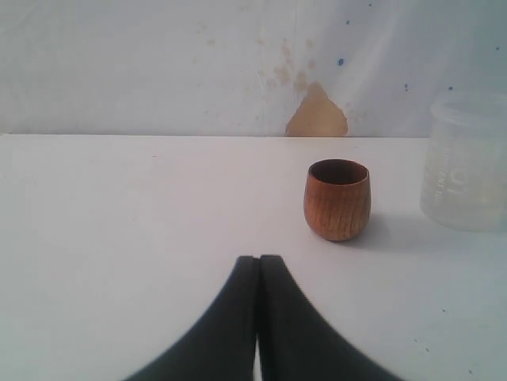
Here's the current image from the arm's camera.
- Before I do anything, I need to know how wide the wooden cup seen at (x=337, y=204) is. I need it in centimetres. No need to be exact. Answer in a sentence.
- For the wooden cup seen at (x=337, y=204), the width is 7 cm.
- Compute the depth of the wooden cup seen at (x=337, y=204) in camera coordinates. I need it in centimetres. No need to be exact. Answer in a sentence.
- The photo places the wooden cup seen at (x=337, y=204) at a depth of 42 cm.
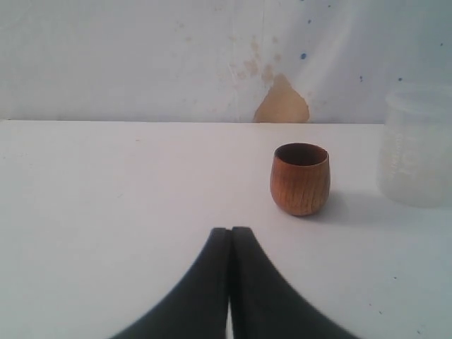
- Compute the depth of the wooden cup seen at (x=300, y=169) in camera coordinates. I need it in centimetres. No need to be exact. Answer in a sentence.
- The photo places the wooden cup seen at (x=300, y=169) at a depth of 41 cm.
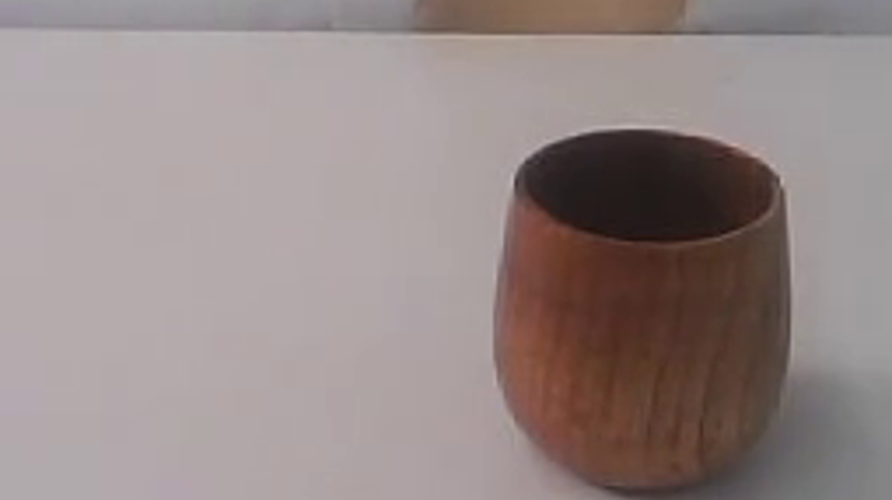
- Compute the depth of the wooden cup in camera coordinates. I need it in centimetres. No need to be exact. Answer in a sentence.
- The photo places the wooden cup at a depth of 47 cm.
